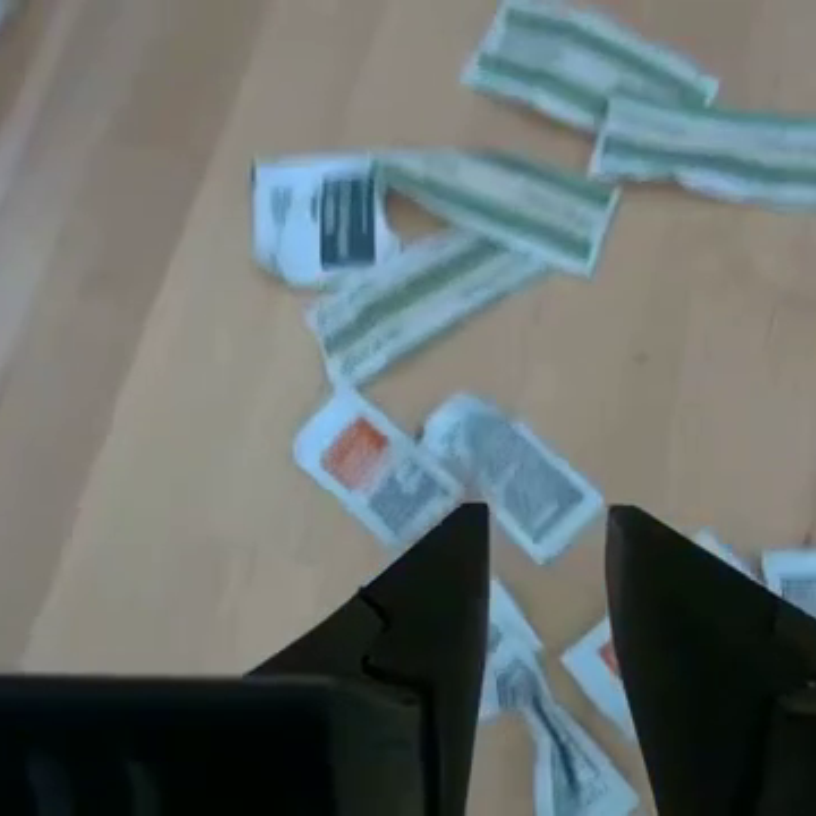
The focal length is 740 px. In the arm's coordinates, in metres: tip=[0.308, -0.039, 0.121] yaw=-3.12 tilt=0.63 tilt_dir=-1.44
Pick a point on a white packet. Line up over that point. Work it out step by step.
White packet: at (542, 499)
Spot straight below the gripper: (531, 582)
Gap right in the image ≈ 0.005 m
Gap up in the image ≈ 0.026 m
Image right, in the arm's axes = (cos(yaw), sin(yaw)) = (cos(-3.12), sin(-3.12)) = (-1.000, -0.022)
Image up, in the arm's axes = (-sin(yaw), cos(yaw)) = (0.022, -1.000)
Move = gap right × image right + gap up × image up = 0.005 × (-1.000, -0.022) + 0.026 × (0.022, -1.000) = (-0.004, -0.026) m
New position = tip + move = (0.308, -0.039) + (-0.004, -0.026) = (0.304, -0.065) m
Distance to move = √((-0.004)² + (-0.026)²) = 0.026 m
Lined up already (within 0.02 m)? 0.026 ≥ 0.02, so no
